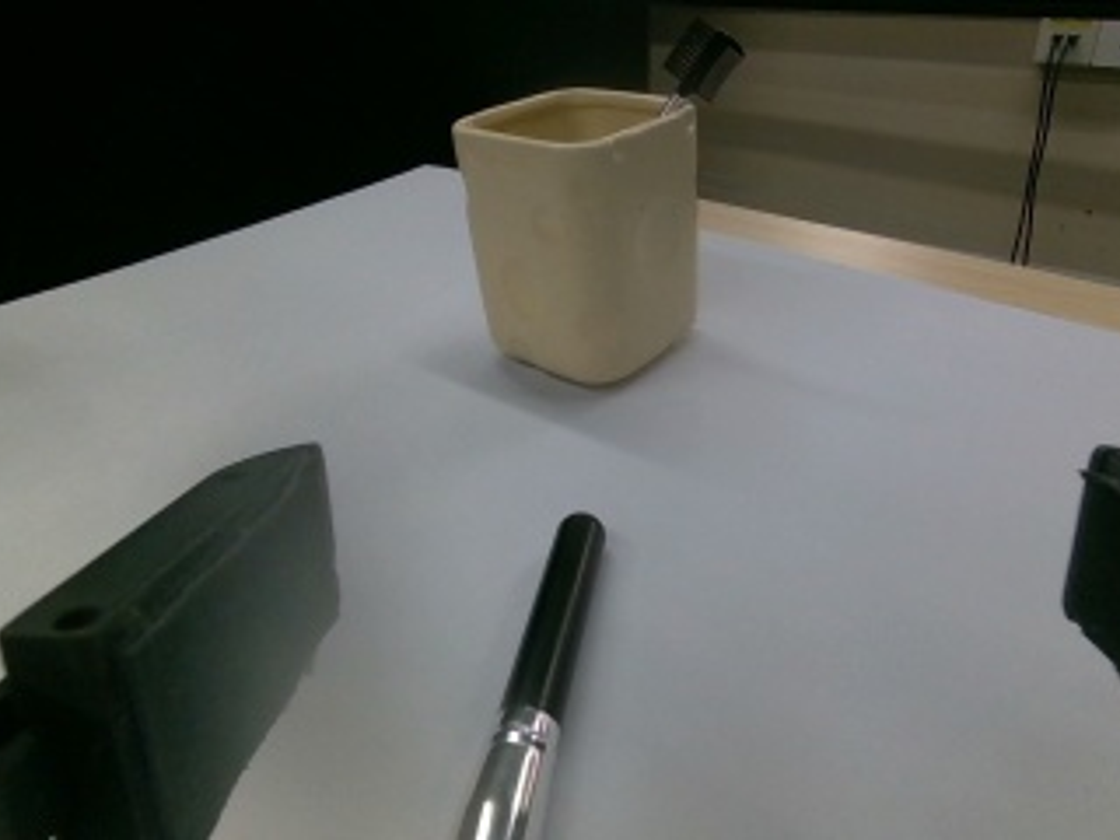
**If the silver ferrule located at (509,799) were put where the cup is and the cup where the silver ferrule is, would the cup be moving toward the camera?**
yes

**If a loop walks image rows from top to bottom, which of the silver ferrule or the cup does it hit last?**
the silver ferrule

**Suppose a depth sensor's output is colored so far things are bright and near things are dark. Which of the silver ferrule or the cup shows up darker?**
the silver ferrule

